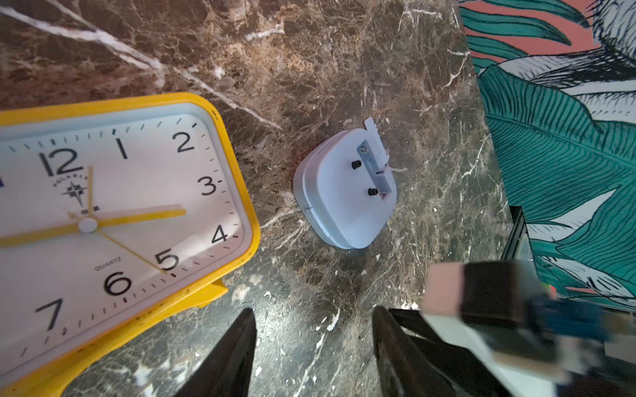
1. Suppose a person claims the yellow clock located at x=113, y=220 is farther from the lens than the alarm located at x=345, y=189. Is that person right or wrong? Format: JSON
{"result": "wrong"}
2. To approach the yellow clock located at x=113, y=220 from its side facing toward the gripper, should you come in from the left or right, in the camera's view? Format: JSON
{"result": "right"}
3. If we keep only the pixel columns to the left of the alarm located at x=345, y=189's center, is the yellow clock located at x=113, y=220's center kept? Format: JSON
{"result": "yes"}
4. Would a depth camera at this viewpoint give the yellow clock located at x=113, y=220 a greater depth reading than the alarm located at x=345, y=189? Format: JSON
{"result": "no"}
